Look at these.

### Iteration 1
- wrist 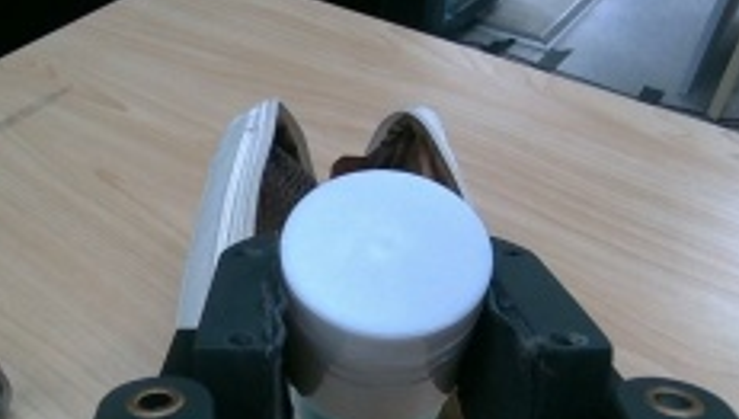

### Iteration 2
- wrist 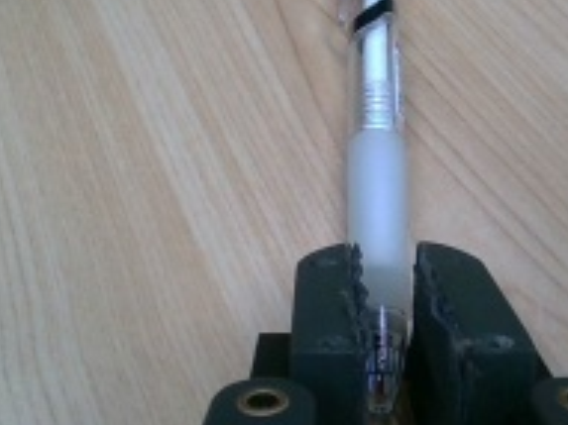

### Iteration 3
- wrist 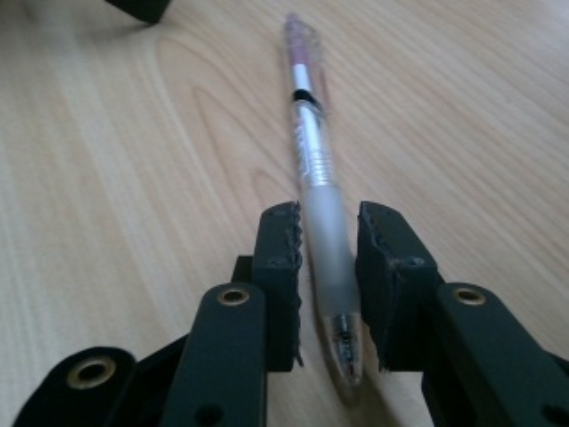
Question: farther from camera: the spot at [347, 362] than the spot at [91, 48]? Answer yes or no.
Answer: No.

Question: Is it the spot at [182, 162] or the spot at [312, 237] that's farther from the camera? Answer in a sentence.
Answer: For the spot at [182, 162] versus the spot at [312, 237], the deeper object is the spot at [182, 162].

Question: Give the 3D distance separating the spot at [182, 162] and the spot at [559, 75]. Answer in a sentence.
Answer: The Euclidean distance from the spot at [182, 162] to the spot at [559, 75] measures 15.4 cm.

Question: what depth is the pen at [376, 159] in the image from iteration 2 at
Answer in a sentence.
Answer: Looking through the camera, the pen at [376, 159] in the image from iteration 2 is about 11.8 cm away.

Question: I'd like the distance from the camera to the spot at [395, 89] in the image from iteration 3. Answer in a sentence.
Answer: The scene depth at the spot at [395, 89] in the image from iteration 3 is 15.1 cm.

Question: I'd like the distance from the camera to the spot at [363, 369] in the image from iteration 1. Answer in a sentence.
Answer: From the lens, the spot at [363, 369] in the image from iteration 1 is about 8.3 cm away.

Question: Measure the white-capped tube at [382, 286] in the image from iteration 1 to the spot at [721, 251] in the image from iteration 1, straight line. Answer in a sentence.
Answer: The direct distance between the white-capped tube at [382, 286] in the image from iteration 1 and the spot at [721, 251] in the image from iteration 1 works out to 32.6 cm.

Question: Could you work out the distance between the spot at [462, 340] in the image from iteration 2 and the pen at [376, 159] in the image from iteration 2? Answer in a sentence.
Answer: Taking depth into account, the spot at [462, 340] in the image from iteration 2 and the pen at [376, 159] in the image from iteration 2 are 5.3 cm apart.

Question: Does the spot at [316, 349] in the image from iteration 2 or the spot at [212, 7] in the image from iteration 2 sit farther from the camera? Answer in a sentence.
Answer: In terms of distance to the camera, between the spot at [316, 349] in the image from iteration 2 and the spot at [212, 7] in the image from iteration 2 the larger belongs to the spot at [212, 7] in the image from iteration 2.

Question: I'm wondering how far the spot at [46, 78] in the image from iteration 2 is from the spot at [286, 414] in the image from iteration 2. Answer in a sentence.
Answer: The straight-line distance between the spot at [286, 414] in the image from iteration 2 and the spot at [46, 78] in the image from iteration 2 is 12.1 cm.

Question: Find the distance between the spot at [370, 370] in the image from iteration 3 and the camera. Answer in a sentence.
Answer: The range from the camera to the spot at [370, 370] in the image from iteration 3 is 9.3 cm.

